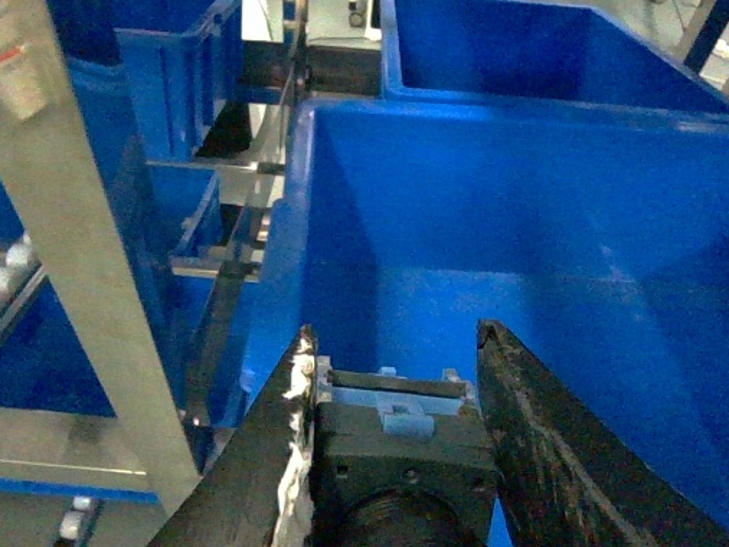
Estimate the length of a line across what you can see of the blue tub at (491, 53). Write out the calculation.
Real size ≈ 35.9 cm
Edge pixels: (384, 43), (692, 73)
Size in pixels = √((692 − 384)² + (73 − 43)²) = 309 px
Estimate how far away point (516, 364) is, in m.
0.080
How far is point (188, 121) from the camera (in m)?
0.731
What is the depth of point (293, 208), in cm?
35.4
